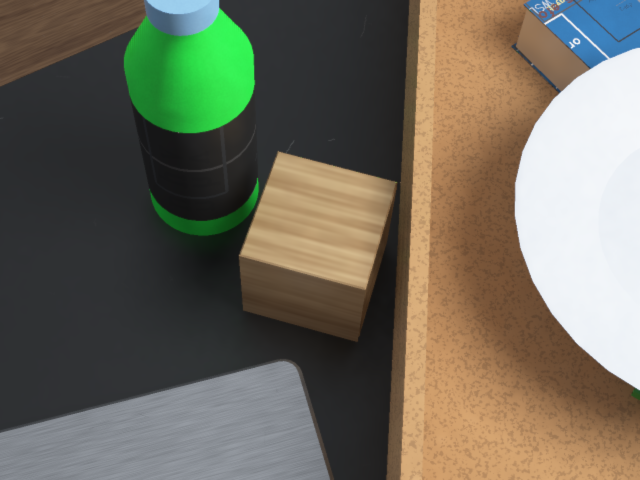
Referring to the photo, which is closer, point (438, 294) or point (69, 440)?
point (69, 440)

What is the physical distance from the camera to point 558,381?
0.506 m

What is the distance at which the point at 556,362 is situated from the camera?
51.0cm

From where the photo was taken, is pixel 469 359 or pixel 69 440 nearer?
pixel 69 440

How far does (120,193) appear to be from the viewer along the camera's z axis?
0.552 m

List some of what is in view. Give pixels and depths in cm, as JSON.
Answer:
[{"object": "bottle", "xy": [195, 114], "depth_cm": 45.0}]

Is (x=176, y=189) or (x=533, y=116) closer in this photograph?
(x=176, y=189)

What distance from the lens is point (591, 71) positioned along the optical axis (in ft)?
1.715

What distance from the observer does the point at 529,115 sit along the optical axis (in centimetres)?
58.1

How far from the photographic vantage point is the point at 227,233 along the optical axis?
0.543 m

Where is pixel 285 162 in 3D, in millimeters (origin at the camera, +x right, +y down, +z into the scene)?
(-16, -36, 495)

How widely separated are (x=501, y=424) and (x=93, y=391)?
0.632ft

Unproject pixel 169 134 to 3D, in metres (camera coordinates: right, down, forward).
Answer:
(-0.066, -0.046, 0.465)

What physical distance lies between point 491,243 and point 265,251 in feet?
0.433

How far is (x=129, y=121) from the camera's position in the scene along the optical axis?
0.575 metres

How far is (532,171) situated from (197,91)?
0.544ft

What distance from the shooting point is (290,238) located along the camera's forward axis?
0.476 metres
